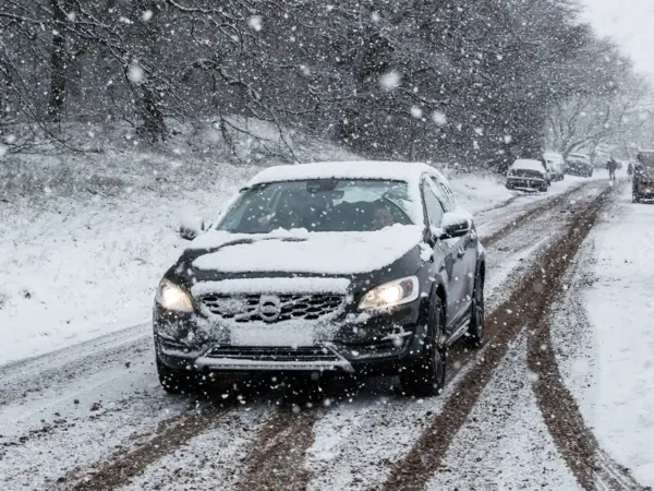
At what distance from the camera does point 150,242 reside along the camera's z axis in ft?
52.1

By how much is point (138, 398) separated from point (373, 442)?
2002mm

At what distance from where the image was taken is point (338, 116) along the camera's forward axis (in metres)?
28.6

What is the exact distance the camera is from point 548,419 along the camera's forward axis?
5.75 m

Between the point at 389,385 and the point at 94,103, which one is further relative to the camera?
the point at 94,103

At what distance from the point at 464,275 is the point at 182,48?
1515cm

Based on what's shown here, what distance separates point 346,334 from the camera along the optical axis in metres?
5.65

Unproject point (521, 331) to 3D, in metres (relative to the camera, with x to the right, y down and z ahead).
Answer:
(2.07, 0.91, 9.35)

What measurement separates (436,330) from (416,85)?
2345 centimetres

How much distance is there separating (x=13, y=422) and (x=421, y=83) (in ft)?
83.1

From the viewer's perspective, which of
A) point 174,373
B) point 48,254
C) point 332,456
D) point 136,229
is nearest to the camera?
point 332,456

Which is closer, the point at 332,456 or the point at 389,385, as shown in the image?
the point at 332,456

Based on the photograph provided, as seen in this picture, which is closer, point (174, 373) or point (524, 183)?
point (174, 373)

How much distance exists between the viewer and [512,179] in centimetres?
4297

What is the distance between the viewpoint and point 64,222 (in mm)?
16265

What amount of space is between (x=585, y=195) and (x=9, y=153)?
28791 mm

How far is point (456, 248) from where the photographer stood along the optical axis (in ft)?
24.8

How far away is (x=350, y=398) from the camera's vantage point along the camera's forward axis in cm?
624

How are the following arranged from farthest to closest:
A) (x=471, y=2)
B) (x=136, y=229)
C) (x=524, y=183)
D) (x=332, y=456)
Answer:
1. (x=524, y=183)
2. (x=471, y=2)
3. (x=136, y=229)
4. (x=332, y=456)

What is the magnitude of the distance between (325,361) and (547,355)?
310 centimetres

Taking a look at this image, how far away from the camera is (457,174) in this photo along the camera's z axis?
42.1 metres

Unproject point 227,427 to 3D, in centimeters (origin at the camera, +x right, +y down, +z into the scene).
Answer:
(-63, 114, 549)

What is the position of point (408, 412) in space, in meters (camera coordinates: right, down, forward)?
(0.54, 1.12, 5.88)
